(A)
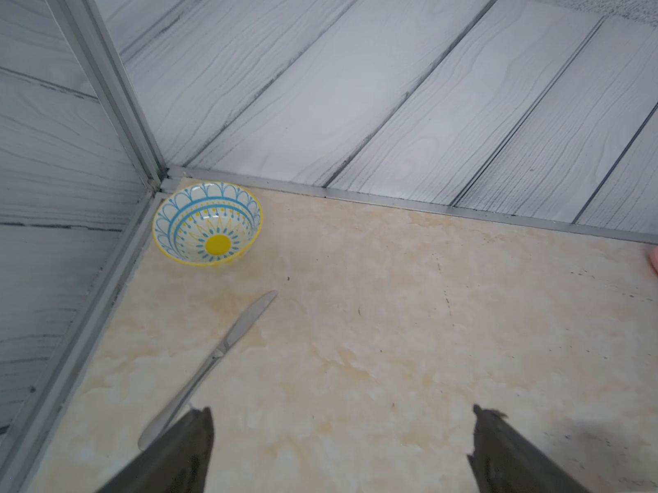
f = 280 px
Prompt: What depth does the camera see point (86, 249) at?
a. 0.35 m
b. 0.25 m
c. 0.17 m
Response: a

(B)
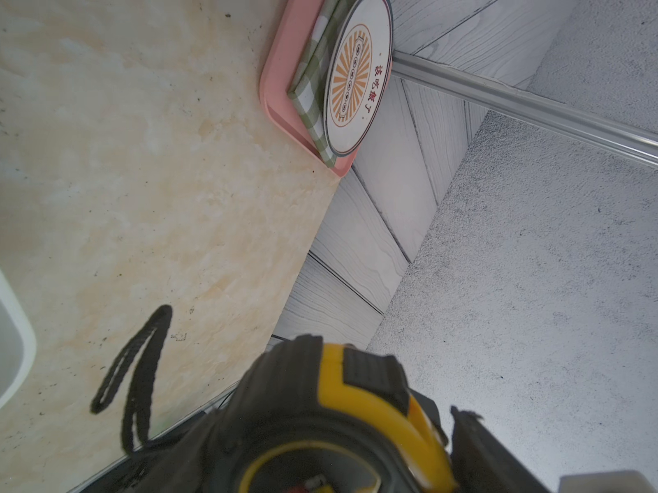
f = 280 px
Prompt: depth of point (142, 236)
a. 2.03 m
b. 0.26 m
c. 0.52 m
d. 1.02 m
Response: b

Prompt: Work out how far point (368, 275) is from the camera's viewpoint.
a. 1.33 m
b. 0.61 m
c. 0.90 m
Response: b

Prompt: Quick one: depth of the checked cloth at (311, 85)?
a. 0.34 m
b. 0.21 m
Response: a

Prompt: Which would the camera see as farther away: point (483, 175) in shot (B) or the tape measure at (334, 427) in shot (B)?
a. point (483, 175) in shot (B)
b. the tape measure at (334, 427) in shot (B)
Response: a

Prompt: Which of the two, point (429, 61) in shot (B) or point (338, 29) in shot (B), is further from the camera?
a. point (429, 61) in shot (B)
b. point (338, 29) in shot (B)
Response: a

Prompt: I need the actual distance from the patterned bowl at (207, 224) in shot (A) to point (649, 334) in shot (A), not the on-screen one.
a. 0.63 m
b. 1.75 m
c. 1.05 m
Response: a

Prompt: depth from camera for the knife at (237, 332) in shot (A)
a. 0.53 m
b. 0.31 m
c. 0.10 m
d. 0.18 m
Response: b

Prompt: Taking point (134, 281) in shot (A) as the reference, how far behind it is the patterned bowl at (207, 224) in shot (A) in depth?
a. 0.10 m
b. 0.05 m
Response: b

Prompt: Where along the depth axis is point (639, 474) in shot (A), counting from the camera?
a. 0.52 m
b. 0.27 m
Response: b

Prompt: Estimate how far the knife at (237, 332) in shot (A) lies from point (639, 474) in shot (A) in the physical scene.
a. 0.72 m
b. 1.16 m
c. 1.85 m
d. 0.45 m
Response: d

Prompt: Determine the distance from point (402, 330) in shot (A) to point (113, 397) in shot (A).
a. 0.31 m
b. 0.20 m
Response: a

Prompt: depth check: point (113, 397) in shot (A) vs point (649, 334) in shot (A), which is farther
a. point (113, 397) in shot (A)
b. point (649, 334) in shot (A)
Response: b

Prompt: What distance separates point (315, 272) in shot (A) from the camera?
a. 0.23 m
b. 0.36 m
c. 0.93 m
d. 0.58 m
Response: b

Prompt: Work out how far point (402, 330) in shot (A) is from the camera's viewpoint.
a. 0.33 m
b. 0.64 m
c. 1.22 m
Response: a

